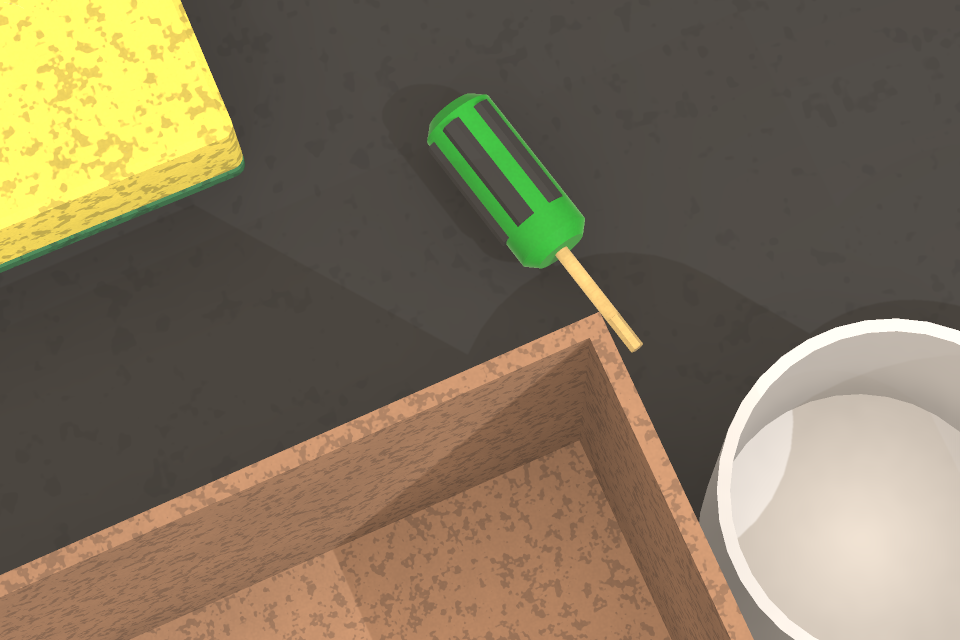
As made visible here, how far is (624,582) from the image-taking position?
2.361 ft

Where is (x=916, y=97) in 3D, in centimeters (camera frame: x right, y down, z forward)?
(11.4, -5.8, 75.1)

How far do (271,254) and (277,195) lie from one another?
0.052 feet

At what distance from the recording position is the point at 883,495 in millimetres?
723

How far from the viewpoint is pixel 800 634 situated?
0.644m

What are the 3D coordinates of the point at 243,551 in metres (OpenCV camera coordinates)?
(-0.056, 0.054, 0.673)

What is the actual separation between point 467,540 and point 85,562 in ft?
0.461

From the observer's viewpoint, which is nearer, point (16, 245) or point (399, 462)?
point (399, 462)

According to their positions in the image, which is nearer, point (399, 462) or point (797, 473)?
point (399, 462)

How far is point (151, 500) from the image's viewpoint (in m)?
0.729

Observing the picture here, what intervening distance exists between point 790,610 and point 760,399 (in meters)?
0.080

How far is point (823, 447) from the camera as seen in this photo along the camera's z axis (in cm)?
72.6

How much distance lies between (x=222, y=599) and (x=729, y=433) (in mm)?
145

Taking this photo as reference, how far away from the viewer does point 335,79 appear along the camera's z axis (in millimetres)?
754

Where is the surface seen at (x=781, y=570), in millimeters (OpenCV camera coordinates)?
(76, 63, 719)

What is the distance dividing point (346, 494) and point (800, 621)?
0.128m

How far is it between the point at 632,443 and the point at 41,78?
7.60 inches

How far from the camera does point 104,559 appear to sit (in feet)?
2.011

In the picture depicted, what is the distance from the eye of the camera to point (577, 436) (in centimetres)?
72.2

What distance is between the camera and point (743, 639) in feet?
1.965
